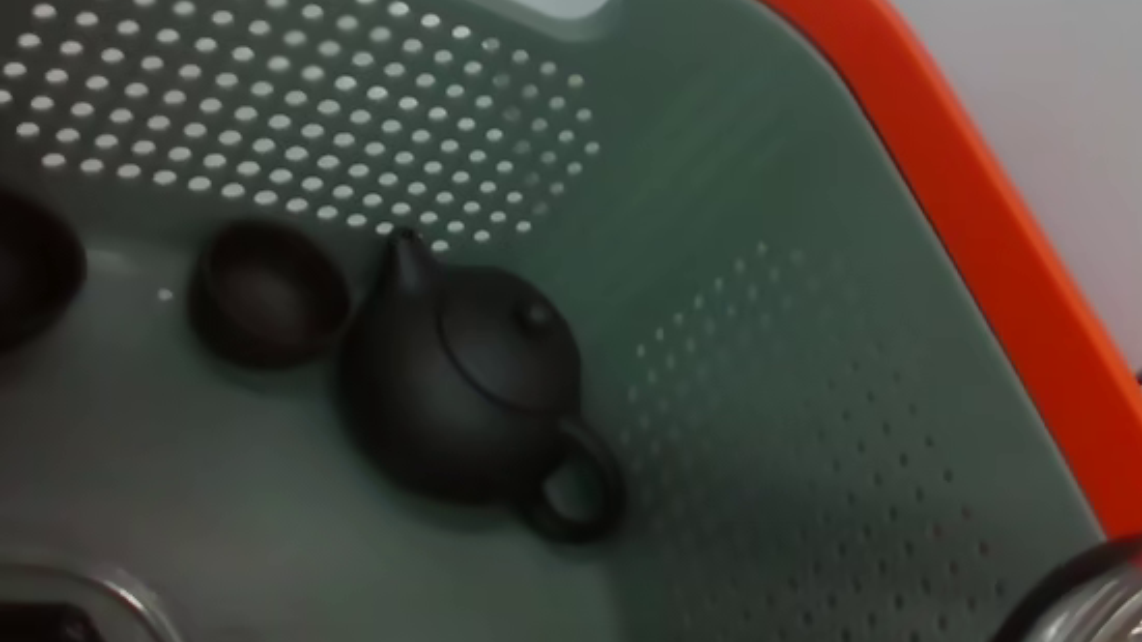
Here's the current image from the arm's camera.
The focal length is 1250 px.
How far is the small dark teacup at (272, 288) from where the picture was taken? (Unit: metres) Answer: Its depth is about 0.381 m.
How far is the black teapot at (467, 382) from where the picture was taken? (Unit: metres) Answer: Its depth is about 0.363 m.
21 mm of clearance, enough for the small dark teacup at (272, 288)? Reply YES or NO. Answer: NO.
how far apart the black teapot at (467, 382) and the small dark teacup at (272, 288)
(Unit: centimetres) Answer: About 6.9 cm, straight-line.
